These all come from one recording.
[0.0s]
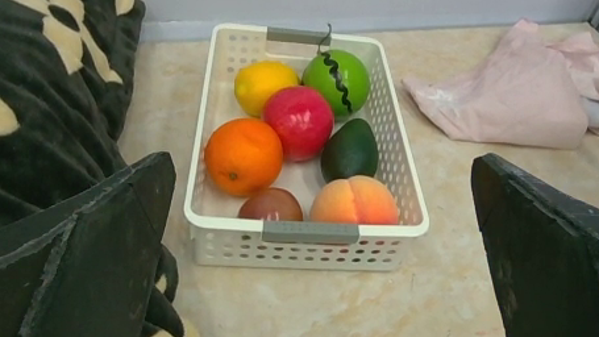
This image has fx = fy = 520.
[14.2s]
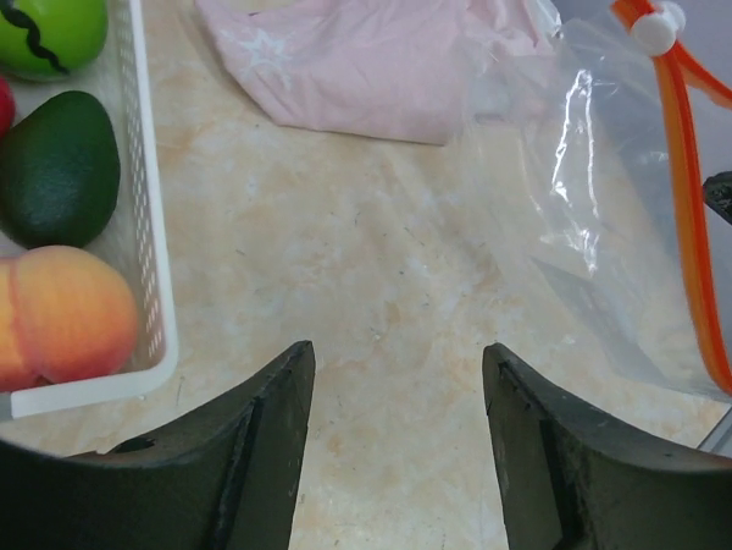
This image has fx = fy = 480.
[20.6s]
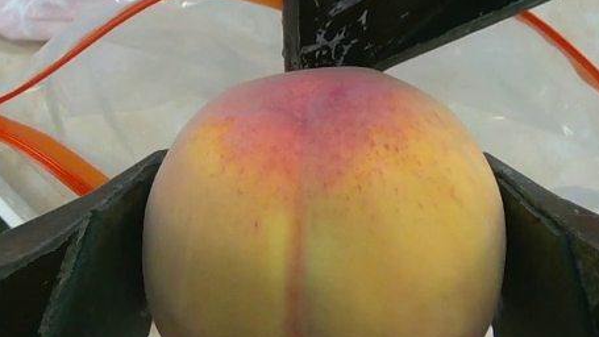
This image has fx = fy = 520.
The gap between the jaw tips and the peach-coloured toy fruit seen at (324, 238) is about 0.064 m.
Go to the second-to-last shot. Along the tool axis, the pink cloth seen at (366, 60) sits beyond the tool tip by 0.311 m.
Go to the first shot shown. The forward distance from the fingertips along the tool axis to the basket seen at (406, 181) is 0.180 m.
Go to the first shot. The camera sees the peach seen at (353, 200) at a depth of 0.458 m.
